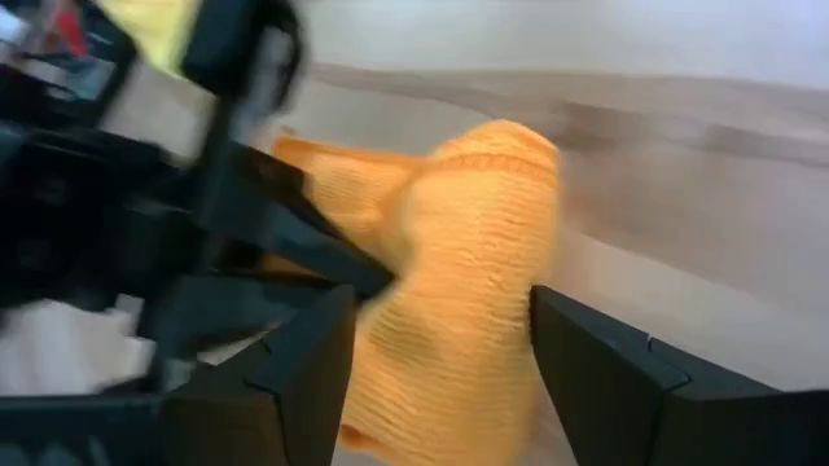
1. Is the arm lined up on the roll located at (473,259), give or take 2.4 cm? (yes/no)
yes
